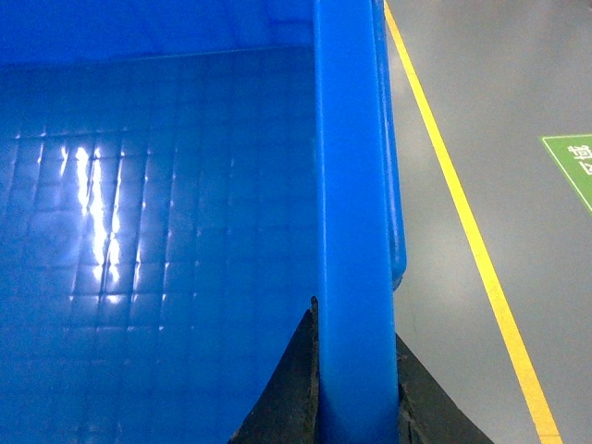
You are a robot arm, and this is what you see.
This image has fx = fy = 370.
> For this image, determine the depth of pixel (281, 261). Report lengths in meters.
0.242 m or so.
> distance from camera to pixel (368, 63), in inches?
It's roughly 3.6 in from the lens.
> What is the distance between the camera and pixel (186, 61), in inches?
Close to 11.3 in.
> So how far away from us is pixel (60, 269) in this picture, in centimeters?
That's 25.8 cm.
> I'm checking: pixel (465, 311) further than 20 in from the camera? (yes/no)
yes
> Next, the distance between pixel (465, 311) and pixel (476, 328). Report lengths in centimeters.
Straight line: 6.2 cm.
